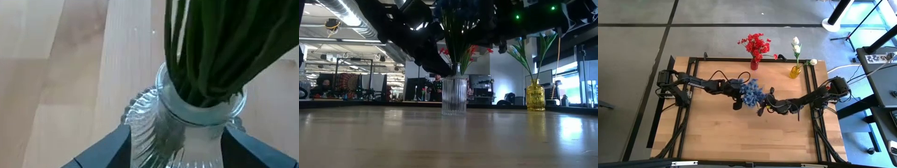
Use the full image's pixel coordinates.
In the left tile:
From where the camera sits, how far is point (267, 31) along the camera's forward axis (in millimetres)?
73

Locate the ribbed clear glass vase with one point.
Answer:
(178, 155)

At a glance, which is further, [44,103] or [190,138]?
[44,103]

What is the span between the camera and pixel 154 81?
0.25m

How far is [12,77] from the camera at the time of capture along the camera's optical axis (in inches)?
9.67

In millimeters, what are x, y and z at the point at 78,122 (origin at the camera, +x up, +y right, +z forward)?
(-31, -57, 222)

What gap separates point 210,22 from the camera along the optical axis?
7.7 cm

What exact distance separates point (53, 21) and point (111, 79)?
0.323ft

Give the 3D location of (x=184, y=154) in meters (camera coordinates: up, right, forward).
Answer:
(-0.031, 0.015, 0.121)

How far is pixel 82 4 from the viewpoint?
30.6cm

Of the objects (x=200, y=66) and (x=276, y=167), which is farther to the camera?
(x=200, y=66)

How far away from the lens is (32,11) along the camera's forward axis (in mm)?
296

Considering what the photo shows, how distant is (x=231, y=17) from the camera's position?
0.245 feet

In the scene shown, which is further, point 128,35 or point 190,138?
point 128,35

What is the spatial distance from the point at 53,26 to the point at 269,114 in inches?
8.85

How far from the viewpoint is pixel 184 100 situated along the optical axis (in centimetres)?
10.5

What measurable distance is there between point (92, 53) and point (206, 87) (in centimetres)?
19.0

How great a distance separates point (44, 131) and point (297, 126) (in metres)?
0.21
